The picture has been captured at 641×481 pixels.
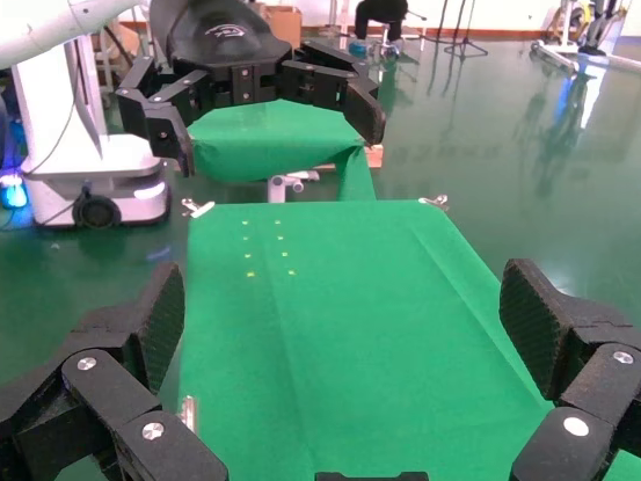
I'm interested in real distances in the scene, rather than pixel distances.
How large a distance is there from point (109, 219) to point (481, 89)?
9.262 feet

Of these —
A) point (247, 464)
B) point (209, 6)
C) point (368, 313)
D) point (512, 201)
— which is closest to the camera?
point (209, 6)

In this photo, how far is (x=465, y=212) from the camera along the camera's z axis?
87.98 inches

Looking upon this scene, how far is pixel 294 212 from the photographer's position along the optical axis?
108.9 centimetres

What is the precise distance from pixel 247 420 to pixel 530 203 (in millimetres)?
2006

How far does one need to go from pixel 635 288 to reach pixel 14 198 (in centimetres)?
237.8

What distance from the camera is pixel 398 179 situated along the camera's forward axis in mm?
2505

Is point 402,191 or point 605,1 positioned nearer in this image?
point 402,191

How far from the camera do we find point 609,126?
3.099 metres

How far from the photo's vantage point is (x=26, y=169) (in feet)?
5.775

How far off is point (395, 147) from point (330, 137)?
143.7 centimetres

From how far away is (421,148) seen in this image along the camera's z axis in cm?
280.6

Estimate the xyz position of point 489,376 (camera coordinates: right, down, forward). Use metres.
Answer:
(0.236, 0.190, 0.707)

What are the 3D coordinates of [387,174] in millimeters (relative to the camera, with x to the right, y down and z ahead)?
(335, -329, 2537)

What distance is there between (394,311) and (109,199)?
1.415 meters

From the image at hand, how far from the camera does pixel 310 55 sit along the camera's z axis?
1.069 ft

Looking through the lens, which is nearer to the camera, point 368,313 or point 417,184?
point 368,313

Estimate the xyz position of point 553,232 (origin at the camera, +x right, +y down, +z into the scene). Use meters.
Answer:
(0.966, -0.033, 2.108)

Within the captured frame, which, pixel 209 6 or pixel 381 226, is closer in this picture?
pixel 209 6

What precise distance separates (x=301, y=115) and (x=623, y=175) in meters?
1.843

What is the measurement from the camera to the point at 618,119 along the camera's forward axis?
3.199 metres

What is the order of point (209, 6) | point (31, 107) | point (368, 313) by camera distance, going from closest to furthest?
point (209, 6)
point (368, 313)
point (31, 107)

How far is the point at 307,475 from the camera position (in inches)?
22.69
